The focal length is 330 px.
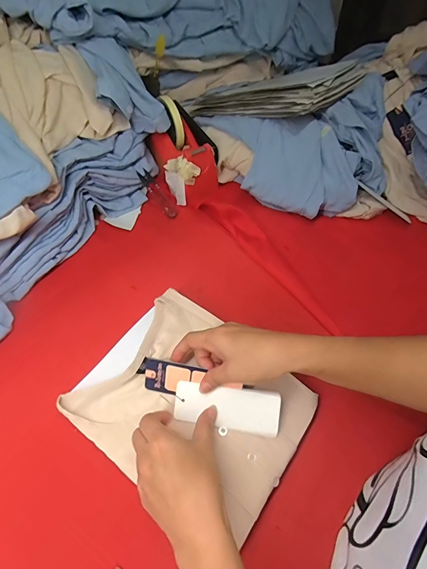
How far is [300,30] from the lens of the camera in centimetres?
72.4

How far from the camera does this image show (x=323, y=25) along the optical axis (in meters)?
0.738

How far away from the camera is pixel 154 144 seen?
0.603 meters

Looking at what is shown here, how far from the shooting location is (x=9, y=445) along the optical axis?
0.419 m

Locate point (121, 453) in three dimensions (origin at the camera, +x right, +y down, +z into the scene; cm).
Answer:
(-10.7, 19.6, 37.7)

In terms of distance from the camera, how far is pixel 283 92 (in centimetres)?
57.0

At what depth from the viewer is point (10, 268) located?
1.590 ft

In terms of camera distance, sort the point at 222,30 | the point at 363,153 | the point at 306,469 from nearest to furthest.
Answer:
the point at 306,469 → the point at 363,153 → the point at 222,30

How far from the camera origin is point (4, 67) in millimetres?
466

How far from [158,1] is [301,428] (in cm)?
72.6

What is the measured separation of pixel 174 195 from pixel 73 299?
258 mm

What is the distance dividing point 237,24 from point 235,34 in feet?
0.057

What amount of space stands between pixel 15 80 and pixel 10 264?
26.5cm

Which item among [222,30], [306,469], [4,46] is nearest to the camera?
[306,469]

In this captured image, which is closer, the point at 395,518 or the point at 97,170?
the point at 395,518

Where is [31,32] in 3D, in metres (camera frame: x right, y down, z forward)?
(-0.280, -0.387, 0.500)

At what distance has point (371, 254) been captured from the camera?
1.686 feet

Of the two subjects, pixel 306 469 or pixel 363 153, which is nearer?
pixel 306 469

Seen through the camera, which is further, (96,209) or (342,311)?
(96,209)

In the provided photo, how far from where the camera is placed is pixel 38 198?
18.63 inches

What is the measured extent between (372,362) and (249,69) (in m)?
0.769

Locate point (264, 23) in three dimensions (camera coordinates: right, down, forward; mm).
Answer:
(106, -546, 681)

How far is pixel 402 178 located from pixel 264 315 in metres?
0.368
